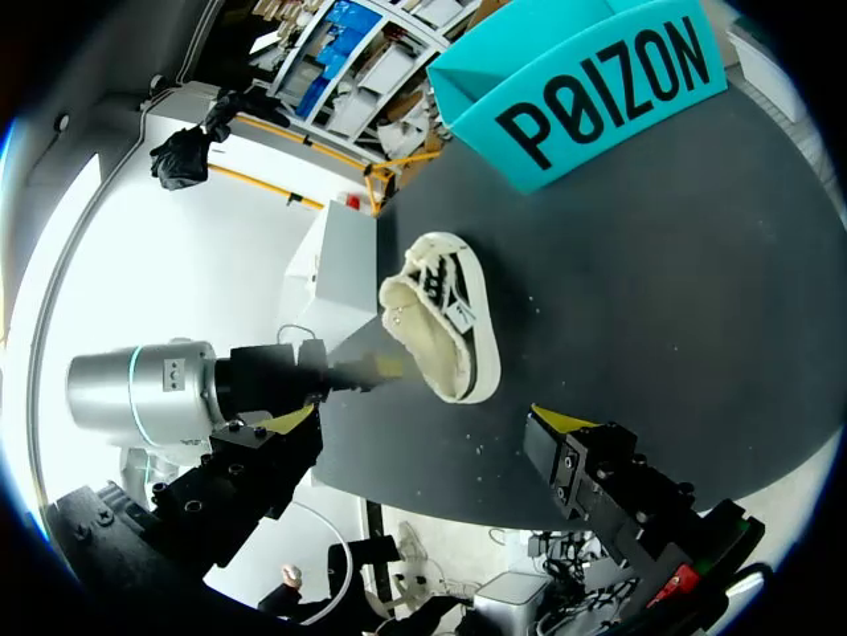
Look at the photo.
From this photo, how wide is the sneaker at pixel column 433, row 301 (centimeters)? 12.6
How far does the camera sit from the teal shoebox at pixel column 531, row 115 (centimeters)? 22.5
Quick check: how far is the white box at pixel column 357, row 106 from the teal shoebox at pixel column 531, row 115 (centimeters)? 205.0
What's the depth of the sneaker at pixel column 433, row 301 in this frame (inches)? 12.0
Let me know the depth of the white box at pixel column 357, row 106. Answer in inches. 64.4
